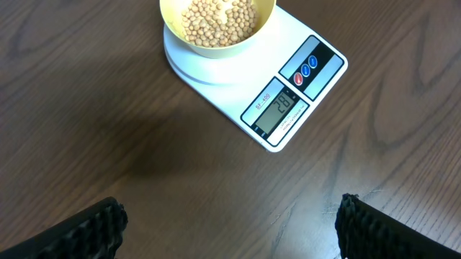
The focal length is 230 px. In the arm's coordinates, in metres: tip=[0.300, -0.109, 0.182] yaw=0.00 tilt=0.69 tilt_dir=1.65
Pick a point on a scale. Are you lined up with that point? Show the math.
Scale: at (266, 85)
Going straight down, the gripper lands at: (241, 193)
Error right in the picture ≈ 0.031 m
Error up in the picture ≈ 0.126 m
Picture right, in the arm's axes = (cos(yaw), sin(yaw)) = (cos(0.00), sin(0.00)) = (1.000, 0.000)
Picture up, in the arm's axes = (-sin(yaw), cos(yaw)) = (0.000, 1.000)
Move = error right * picture right + error up * picture up = 0.031 * (1.000, 0.000) + 0.126 * (0.000, 1.000) = (0.031, 0.126) m
Goal = tip + move = (0.300, -0.109) + (0.031, 0.126) = (0.331, 0.017) m
Length of the move = sqrt(0.031^2 + 0.126^2) = 0.130 m
Lined up (within 0.02 m)? 0.130 >= 0.02, so no
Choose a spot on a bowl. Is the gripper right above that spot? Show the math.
Bowl: at (171, 15)
Going straight down, the gripper lands at: (241, 193)
Error right in the picture ≈ -0.073 m
Error up in the picture ≈ 0.188 m
Picture right, in the arm's axes = (cos(yaw), sin(yaw)) = (cos(0.00), sin(0.00)) = (1.000, 0.000)
Picture up, in the arm's axes = (-sin(yaw), cos(yaw)) = (0.000, 1.000)
Move = error right * picture right + error up * picture up = -0.073 * (1.000, 0.000) + 0.188 * (0.000, 1.000) = (-0.073, 0.188) m
Goal = tip + move = (0.300, -0.109) + (-0.073, 0.188) = (0.227, 0.079) m
Length of the move = sqrt((-0.073)^2 + 0.188^2) = 0.202 m
Lined up (within 0.02 m)? 0.202 >= 0.02, so no
